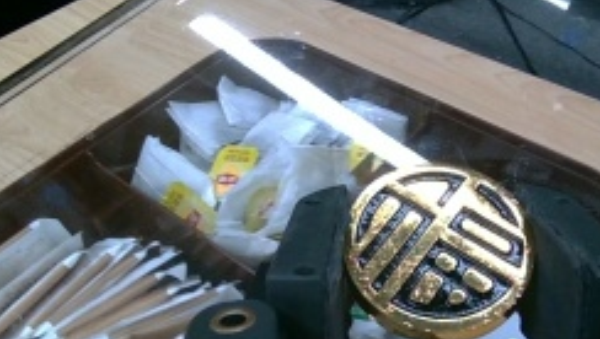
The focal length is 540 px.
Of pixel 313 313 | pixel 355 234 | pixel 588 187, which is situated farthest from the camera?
pixel 588 187

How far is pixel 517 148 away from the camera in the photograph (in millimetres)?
250

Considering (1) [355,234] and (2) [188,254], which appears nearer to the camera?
(1) [355,234]

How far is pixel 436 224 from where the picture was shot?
9.0 cm

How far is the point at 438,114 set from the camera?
27.5 centimetres

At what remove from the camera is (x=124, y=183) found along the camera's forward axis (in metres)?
0.277

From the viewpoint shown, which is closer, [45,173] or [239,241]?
[239,241]

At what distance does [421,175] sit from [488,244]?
1.7 cm

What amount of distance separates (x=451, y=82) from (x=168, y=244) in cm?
22.8

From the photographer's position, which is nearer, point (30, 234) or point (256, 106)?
point (30, 234)

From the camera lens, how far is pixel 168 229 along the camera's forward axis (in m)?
0.261

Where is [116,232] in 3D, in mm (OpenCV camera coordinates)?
(-89, 32, 283)

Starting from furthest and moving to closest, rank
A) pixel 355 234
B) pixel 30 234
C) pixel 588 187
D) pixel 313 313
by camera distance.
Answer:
pixel 30 234 > pixel 588 187 > pixel 355 234 > pixel 313 313

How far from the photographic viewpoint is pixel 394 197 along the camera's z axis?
0.309ft

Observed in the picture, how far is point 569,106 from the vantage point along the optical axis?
0.346m

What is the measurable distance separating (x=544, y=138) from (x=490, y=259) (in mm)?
278

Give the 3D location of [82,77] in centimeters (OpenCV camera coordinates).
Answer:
(-15.9, -6.8, 43.1)

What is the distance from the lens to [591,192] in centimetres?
22.7

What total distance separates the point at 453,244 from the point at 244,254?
16.2 centimetres

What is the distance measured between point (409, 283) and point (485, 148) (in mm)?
194

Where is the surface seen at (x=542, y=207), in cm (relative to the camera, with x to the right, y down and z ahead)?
(4.1, 0.6, 8.5)

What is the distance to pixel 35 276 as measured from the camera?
257mm

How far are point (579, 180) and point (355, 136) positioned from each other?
0.380ft
